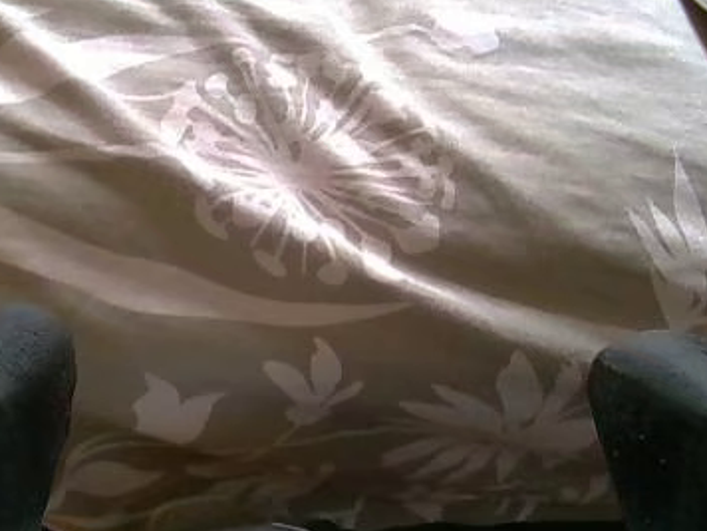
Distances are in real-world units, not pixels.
Prompt: Give an estimate of the distance between pixel (215,366) and pixel (314,96).
Response: 0.087 m

Prompt: Is pixel (382,189) nearer than 0.5 m to the camera or not? (Y/N)
Response: Y

Prompt: Is pixel (338,94) or pixel (68,199) the nearer one?
Response: Pixel (68,199)

Prompt: What's the length of the vector from pixel (167,522) to pixel (338,94)?
Response: 0.175 m

